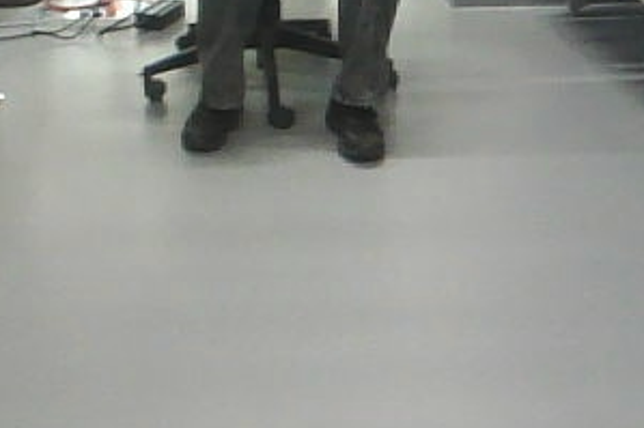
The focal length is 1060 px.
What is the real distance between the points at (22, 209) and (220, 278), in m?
0.458
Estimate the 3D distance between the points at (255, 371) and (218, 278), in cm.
32.6
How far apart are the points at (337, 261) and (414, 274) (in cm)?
14.1
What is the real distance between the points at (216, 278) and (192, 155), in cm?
55.5
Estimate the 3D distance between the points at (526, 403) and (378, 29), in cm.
100.9
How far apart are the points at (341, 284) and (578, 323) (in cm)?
39.5
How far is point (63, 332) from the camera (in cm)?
176.5
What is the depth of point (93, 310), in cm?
181.5
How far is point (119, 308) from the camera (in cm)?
180.7
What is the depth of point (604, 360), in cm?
163.4
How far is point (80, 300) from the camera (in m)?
1.838
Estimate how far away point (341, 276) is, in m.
1.861
